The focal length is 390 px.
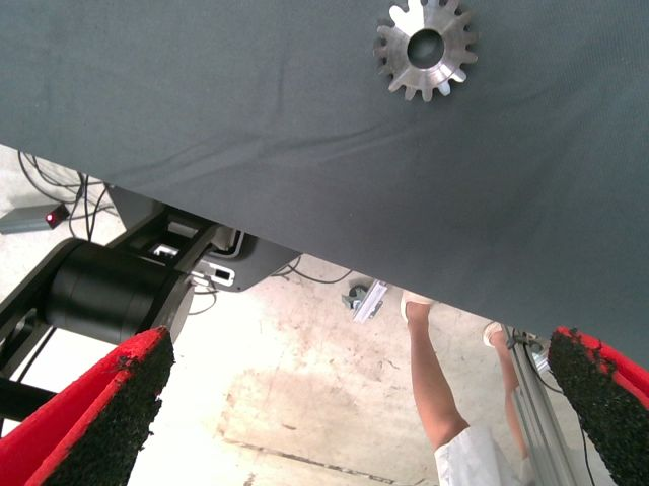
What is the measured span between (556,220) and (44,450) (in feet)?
0.807

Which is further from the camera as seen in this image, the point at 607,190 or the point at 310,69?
the point at 607,190

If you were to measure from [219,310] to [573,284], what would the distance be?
1.628m

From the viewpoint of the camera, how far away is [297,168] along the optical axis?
0.223 metres

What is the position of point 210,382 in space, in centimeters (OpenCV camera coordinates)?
(-62.5, 70.4, 207.2)

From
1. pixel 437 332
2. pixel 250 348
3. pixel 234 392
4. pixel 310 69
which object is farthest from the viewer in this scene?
pixel 234 392

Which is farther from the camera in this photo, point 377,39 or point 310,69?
point 310,69

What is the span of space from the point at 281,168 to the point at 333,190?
0.032m

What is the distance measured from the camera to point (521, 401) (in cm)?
102.4

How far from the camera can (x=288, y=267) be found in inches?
60.39

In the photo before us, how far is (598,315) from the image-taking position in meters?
0.263

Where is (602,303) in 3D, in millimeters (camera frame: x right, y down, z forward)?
(182, 35, 256)

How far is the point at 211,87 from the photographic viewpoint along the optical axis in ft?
0.658

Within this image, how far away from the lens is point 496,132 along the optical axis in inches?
7.83

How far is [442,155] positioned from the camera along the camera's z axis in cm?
20.9

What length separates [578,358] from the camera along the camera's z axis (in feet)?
0.282

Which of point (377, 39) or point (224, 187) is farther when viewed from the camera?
point (224, 187)

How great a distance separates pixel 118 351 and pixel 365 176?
0.167 meters

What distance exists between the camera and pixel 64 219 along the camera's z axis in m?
1.461

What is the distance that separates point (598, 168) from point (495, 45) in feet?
0.291

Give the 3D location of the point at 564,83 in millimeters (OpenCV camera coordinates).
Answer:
(112, -79, 182)

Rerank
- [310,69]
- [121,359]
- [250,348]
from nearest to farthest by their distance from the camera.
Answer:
[121,359], [310,69], [250,348]

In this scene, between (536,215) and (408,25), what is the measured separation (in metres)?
0.132
